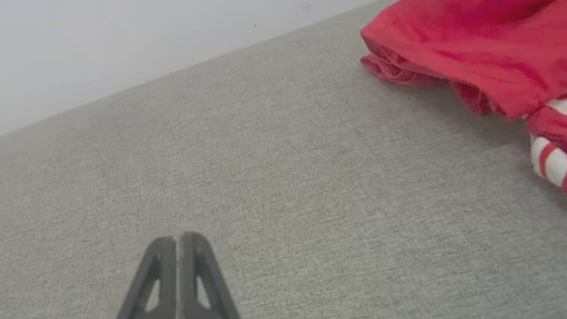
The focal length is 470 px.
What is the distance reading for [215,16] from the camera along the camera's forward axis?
0.599 m

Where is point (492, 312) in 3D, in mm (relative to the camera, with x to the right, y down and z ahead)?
(74, 56, 192)

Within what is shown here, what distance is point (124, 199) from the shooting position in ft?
0.903

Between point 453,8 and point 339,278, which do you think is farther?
point 453,8

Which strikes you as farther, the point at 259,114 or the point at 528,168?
the point at 259,114

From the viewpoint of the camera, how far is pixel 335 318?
0.649 feet

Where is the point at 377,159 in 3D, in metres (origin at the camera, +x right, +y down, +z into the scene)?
(0.048, 0.000, 0.265)

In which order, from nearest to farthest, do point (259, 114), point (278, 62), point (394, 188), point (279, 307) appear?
1. point (279, 307)
2. point (394, 188)
3. point (259, 114)
4. point (278, 62)

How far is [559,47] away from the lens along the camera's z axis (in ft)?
0.790

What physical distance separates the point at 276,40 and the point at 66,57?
305 millimetres

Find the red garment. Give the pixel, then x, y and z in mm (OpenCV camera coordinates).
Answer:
(559, 45), at (120, -51, 241)

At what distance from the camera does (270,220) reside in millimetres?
242

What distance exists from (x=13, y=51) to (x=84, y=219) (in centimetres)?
39.3

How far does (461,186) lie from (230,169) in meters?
0.118

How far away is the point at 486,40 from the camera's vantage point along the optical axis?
10.57 inches

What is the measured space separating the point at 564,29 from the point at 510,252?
0.107m

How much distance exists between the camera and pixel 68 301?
222 mm

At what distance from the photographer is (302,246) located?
228mm
